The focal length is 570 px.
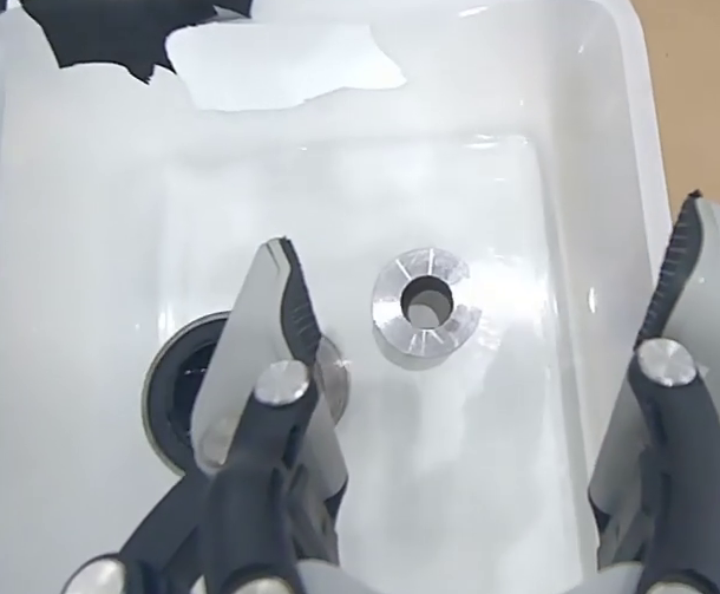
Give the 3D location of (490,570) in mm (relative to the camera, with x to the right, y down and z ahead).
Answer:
(51, 111, 232)

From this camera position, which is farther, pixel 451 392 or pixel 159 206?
pixel 159 206

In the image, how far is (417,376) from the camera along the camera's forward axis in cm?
24.4

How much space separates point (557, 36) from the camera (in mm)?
176

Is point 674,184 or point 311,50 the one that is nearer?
point 311,50

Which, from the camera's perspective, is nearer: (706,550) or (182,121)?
(706,550)

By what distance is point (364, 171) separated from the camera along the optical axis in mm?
256

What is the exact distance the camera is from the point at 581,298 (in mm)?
228

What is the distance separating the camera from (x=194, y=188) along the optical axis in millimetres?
267

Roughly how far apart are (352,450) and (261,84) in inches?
5.79

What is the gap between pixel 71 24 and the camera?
0.582 ft

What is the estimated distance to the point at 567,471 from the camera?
0.230 m

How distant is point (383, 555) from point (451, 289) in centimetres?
11.6

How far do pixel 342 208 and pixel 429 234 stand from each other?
0.130ft

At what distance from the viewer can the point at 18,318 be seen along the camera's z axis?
19.7 cm

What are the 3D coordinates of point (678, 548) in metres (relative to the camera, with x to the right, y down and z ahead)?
(0.036, 0.030, 0.061)

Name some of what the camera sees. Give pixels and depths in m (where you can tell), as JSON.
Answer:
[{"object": "silver ring", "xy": [424, 315]}, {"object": "black bearing", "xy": [167, 392], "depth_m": 0.189}]
